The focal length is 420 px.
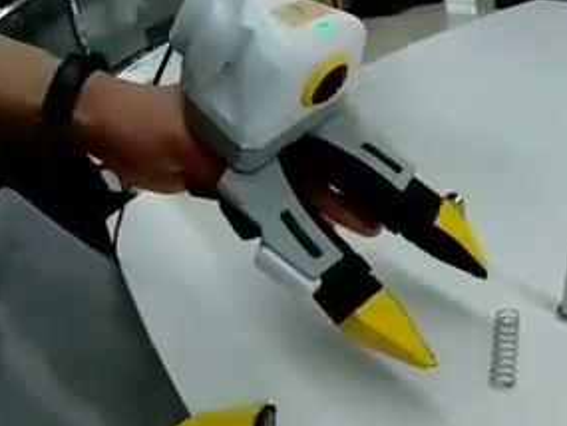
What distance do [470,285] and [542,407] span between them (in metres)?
0.11

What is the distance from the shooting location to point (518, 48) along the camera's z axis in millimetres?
630

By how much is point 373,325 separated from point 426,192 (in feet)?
0.28

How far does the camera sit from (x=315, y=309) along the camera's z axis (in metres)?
0.32

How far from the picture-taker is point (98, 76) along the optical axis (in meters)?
0.24

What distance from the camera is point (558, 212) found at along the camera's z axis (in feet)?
0.98

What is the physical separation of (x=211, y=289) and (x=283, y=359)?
0.12 meters

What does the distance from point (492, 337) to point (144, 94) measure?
0.852 feet

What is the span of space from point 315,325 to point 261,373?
5.4 centimetres

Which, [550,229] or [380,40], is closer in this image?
[550,229]

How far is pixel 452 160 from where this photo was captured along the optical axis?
41.2 cm

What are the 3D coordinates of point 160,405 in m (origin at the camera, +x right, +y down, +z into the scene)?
(-0.117, 0.158, 0.329)

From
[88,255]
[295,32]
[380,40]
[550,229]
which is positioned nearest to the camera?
[295,32]

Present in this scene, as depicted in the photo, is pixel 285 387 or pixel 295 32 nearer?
pixel 295 32

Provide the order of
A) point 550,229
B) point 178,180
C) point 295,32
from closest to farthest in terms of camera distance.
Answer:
point 295,32
point 178,180
point 550,229

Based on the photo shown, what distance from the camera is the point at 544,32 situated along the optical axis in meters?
0.68

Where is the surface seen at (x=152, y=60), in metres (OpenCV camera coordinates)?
(-0.257, -0.270, 0.718)

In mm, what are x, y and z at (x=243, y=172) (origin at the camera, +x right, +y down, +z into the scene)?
(-19, -19, 196)

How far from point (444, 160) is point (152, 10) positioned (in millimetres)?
6213

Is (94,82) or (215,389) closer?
(94,82)

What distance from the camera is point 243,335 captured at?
325 mm

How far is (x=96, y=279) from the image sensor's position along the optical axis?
0.44 meters

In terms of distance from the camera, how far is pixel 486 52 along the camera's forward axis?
2.126 feet
